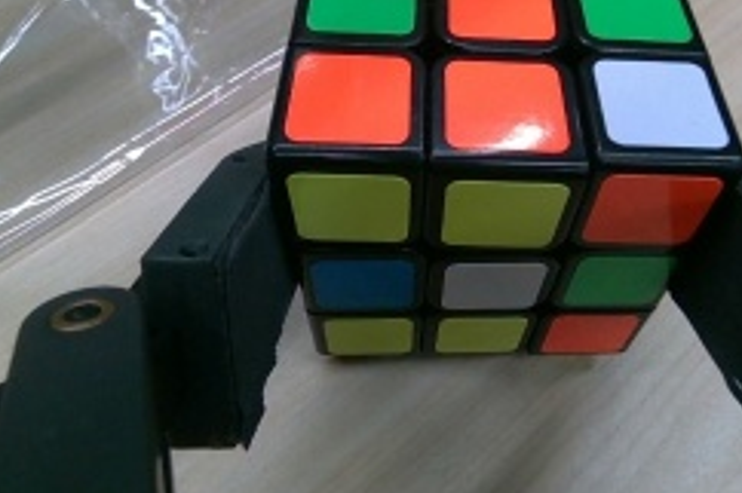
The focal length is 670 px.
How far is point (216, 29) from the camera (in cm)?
16.6
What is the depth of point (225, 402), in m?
0.069
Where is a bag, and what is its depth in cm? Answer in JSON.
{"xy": [10, 19], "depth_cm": 16.2}
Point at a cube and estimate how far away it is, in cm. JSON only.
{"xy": [501, 96], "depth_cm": 7.7}
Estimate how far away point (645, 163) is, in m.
0.073
